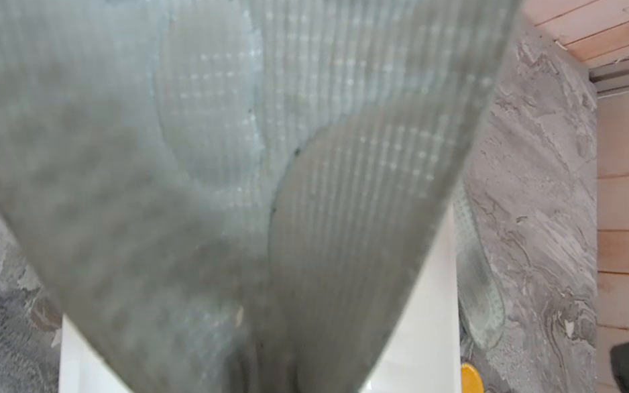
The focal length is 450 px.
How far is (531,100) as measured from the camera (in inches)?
21.43

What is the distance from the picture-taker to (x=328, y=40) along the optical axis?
6.6 centimetres

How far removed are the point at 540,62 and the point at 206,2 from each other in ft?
1.946

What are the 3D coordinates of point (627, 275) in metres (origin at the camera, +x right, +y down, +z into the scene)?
(0.405, 0.092, 0.642)

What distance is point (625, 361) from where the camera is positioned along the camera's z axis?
0.165 meters

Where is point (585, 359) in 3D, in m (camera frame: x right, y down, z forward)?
(0.316, 0.175, 0.583)

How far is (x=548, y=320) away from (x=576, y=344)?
6.8 cm

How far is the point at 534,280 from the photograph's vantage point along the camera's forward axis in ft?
1.708

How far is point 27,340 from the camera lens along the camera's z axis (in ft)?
0.752

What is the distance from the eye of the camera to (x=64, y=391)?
0.176 m

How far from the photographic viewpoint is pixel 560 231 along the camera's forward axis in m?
0.564

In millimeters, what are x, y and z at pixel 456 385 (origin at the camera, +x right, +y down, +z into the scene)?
(89, 113, 313)

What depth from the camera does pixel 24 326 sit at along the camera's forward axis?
228mm

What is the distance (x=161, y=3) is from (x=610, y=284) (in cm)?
73.5

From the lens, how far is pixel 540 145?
21.67 inches

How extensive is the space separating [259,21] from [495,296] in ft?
1.516
